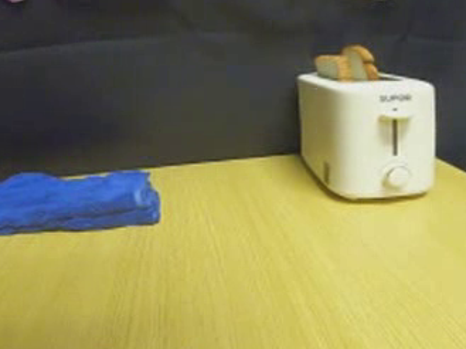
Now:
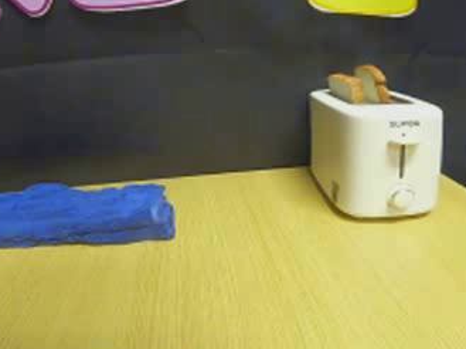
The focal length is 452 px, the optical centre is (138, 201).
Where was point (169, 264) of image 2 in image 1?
[154, 249]
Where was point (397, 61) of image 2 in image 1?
[385, 43]
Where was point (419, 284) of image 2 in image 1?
[421, 262]
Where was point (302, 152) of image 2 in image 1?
[292, 137]
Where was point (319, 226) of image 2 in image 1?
[311, 208]
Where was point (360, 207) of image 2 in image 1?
[353, 187]
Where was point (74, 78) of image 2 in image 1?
[56, 65]
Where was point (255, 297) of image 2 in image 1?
[246, 278]
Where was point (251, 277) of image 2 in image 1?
[241, 259]
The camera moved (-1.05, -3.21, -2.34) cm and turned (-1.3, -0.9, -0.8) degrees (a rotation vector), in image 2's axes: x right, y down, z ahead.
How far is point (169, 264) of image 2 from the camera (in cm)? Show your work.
Same point in image 1: (154, 249)
Lens distortion: too large to triangulate
Depth by eye ≈ 48.3 cm
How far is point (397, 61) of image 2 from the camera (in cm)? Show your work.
Same point in image 1: (385, 43)
Lens distortion: too large to triangulate
Depth by eye ≈ 55.8 cm
